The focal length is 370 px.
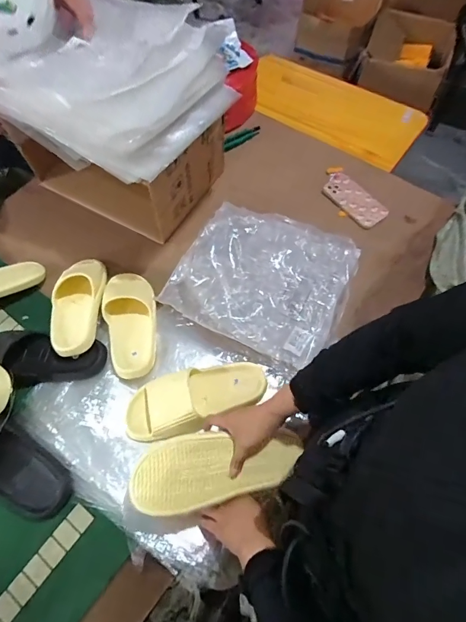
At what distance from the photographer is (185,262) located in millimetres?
810

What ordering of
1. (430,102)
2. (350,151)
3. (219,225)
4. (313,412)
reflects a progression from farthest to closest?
(430,102)
(350,151)
(219,225)
(313,412)

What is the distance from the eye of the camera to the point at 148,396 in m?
0.664

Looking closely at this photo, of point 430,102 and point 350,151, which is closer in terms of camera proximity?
point 350,151

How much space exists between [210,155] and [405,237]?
19.26 inches

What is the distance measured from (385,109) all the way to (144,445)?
1067 millimetres

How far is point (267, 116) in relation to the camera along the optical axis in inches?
40.44

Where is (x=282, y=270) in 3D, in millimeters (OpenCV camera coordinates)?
(107, -87, 795)

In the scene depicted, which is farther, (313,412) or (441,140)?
(441,140)

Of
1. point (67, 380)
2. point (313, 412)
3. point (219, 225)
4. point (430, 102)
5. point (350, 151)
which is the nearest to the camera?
point (313, 412)

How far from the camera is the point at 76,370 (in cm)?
69.6

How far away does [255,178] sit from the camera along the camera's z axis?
938mm

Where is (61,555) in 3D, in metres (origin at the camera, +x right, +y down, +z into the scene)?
(-0.273, 0.391, 0.586)

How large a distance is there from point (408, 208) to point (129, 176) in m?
0.631

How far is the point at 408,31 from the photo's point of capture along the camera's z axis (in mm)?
1689

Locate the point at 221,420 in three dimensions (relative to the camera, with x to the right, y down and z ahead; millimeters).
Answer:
(-18, 169, 567)

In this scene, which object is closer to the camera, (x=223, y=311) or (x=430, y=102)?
(x=223, y=311)

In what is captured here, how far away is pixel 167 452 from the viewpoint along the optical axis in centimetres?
54.2

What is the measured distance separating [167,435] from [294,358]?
0.279 meters

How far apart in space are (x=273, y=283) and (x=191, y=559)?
51.7 centimetres

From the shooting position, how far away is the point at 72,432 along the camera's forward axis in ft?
2.085

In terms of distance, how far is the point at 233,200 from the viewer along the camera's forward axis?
945mm

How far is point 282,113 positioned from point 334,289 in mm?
596
